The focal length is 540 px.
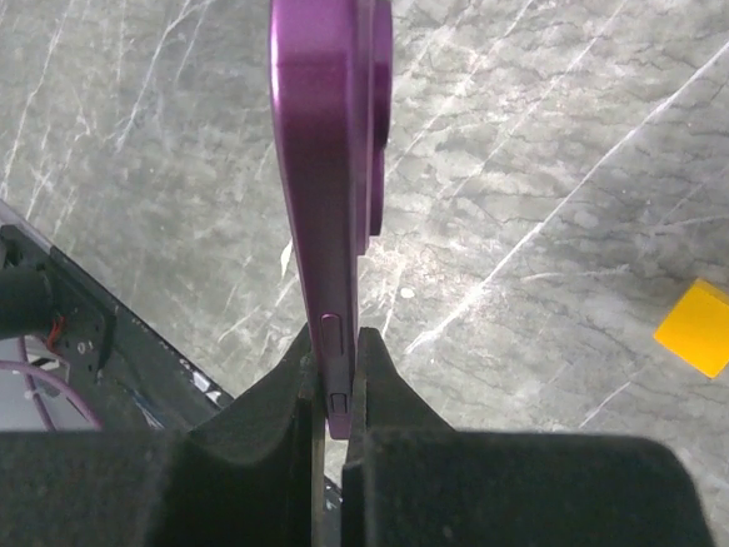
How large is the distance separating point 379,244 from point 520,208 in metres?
0.081

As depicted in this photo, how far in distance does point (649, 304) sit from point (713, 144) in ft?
0.220

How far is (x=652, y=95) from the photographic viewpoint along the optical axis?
21.6 centimetres

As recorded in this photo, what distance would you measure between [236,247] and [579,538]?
0.348 metres

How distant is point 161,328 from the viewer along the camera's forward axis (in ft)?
1.379

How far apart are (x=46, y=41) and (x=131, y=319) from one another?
262 millimetres

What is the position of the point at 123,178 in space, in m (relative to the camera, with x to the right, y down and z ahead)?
(-0.192, -0.076, 0.429)

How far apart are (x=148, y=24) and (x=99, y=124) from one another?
97mm

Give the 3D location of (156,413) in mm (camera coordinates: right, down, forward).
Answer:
(-165, 111, 430)

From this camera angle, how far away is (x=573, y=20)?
0.230 metres

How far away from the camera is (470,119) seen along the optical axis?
0.855ft

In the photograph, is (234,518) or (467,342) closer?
(234,518)

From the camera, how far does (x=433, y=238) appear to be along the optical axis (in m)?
0.279

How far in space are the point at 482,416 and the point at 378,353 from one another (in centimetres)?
17.6

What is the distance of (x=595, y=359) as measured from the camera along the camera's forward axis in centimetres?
24.0

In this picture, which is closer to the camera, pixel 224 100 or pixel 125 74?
pixel 224 100

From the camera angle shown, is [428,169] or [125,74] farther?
[125,74]

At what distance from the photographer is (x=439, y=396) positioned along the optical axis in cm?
28.7

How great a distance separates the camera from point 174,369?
0.416m

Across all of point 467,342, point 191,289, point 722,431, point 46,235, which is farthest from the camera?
point 46,235

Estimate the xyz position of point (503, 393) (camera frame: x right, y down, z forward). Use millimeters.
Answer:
(68, 59, 266)

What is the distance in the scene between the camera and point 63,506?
31 millimetres

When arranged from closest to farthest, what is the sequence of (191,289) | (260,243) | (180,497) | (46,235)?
(180,497), (260,243), (191,289), (46,235)
